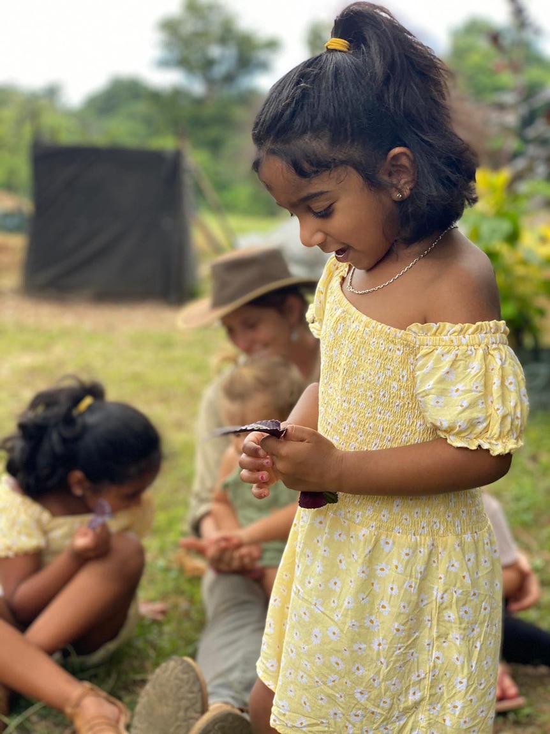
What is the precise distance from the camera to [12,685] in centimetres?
214

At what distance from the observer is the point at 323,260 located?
861 cm

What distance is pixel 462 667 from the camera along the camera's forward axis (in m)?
1.43

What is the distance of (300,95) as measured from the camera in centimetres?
133

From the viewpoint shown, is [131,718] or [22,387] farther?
[22,387]

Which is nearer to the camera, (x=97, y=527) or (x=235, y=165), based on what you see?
(x=97, y=527)

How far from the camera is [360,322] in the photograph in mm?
1422

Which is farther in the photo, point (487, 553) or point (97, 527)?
point (97, 527)

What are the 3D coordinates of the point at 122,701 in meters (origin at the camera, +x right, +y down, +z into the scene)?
(-0.42, 0.93, 2.34)

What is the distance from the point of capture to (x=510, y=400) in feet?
4.23

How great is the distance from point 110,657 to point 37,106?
1725cm

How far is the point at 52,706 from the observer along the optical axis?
2174 mm

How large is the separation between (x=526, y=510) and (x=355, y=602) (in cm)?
241

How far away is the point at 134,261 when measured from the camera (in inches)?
383

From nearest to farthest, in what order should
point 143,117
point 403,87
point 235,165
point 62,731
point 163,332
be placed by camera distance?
point 403,87 → point 62,731 → point 163,332 → point 235,165 → point 143,117

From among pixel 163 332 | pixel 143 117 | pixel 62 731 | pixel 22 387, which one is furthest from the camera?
pixel 143 117

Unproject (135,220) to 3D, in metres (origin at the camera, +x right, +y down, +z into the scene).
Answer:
(-1.60, -1.69, 9.66)

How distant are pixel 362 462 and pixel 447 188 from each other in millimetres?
459

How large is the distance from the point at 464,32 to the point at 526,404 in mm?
39299

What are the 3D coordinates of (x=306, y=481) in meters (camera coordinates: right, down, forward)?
(0.05, 0.19, 1.37)

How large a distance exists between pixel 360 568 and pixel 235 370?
129 cm

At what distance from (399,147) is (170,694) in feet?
4.37

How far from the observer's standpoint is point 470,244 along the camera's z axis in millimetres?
1426
